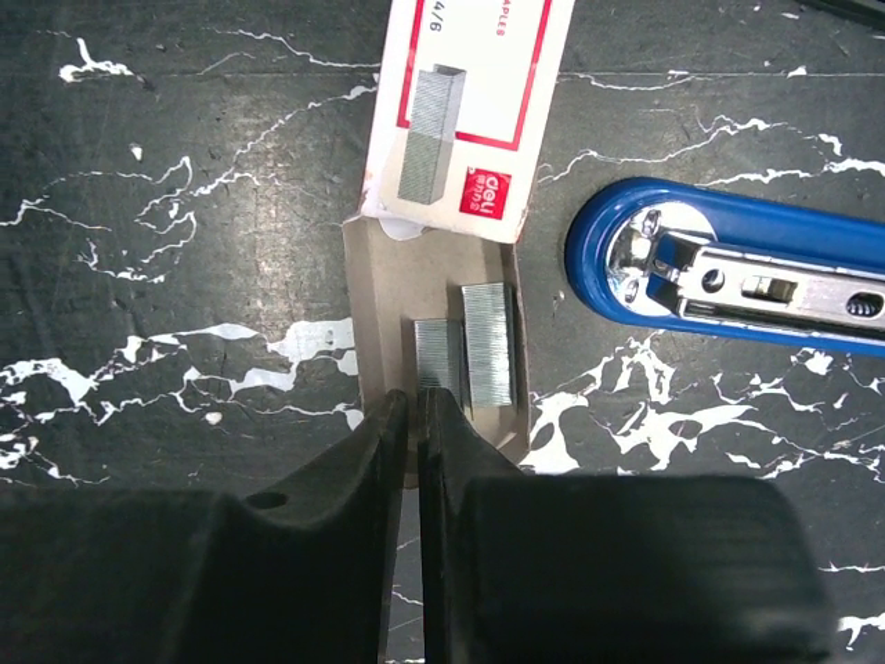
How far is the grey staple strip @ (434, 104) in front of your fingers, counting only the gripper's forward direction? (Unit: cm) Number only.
2.8
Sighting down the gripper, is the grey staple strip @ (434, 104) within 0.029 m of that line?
nope
